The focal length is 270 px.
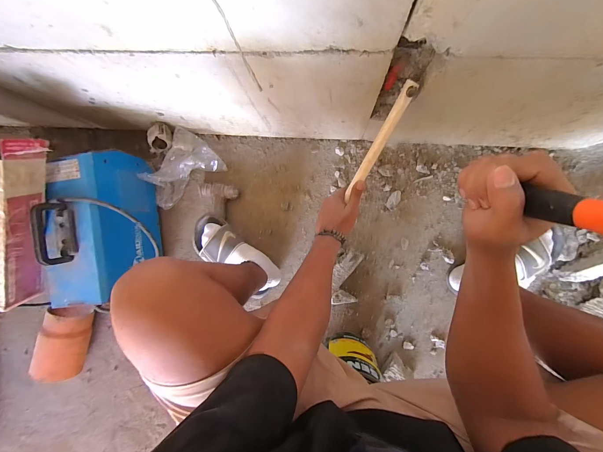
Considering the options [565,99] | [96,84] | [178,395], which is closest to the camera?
[178,395]

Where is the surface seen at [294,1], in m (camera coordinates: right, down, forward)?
(-0.008, -0.235, 0.283)

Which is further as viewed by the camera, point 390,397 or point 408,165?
point 408,165

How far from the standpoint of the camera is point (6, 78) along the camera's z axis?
51.2 cm

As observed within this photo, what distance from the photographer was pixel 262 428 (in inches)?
9.26

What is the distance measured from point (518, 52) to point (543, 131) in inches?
13.22

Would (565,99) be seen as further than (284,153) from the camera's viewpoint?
No

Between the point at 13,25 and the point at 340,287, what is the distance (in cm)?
73.9

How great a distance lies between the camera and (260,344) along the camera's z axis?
0.335 metres

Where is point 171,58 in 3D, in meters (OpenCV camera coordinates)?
(-0.195, -0.251, 0.404)

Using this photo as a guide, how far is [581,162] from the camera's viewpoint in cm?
66.1

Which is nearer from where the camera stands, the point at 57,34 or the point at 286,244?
the point at 57,34

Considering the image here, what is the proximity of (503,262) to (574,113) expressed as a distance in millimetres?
425

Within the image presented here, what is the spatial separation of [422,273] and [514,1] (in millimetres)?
565

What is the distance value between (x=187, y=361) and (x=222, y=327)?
52 mm

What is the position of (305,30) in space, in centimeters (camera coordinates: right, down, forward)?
(0.5, -23.6, 32.7)

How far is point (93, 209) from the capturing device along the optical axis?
560 mm

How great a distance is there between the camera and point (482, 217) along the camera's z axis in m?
0.238

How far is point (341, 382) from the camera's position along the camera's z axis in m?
0.407

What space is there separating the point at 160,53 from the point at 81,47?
0.112 meters

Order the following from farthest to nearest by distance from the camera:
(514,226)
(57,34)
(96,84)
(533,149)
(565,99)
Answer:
(533,149)
(96,84)
(565,99)
(57,34)
(514,226)

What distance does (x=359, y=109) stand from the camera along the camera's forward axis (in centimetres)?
53.0

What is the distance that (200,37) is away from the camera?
35.6 cm
